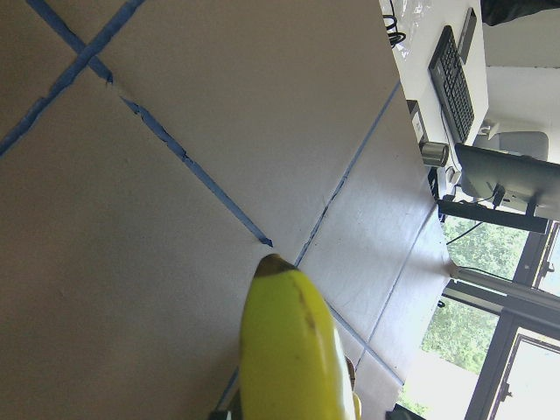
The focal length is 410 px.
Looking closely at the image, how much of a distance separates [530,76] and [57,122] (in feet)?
7.586

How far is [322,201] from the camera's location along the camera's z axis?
0.623 meters

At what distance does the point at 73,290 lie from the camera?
13.78 inches

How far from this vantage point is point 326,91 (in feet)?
1.861

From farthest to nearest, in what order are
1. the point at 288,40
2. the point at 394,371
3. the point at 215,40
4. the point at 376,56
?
the point at 394,371
the point at 376,56
the point at 288,40
the point at 215,40

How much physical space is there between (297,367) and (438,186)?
1.228m

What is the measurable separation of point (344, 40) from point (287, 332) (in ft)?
1.733

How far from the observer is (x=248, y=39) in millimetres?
437

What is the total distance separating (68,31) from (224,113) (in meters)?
0.168

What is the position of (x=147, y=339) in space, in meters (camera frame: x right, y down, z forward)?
(-0.138, 0.132, 0.423)

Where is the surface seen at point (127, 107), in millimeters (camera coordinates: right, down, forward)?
(-131, -90, 349)

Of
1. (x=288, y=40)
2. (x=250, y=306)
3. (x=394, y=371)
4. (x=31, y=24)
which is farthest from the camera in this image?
(x=394, y=371)

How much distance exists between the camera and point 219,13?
0.399m

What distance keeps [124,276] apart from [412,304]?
876 millimetres

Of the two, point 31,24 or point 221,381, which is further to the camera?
point 221,381

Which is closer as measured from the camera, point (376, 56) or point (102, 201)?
point (102, 201)

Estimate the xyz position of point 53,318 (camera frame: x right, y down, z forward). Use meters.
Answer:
(-0.190, 0.089, 0.341)

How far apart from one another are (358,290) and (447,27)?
0.754m

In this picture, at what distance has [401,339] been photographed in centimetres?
107.4

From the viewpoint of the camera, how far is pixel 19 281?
31.4 cm

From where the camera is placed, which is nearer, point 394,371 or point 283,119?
point 283,119

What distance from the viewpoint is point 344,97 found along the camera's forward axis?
0.604 metres

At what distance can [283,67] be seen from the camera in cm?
48.9
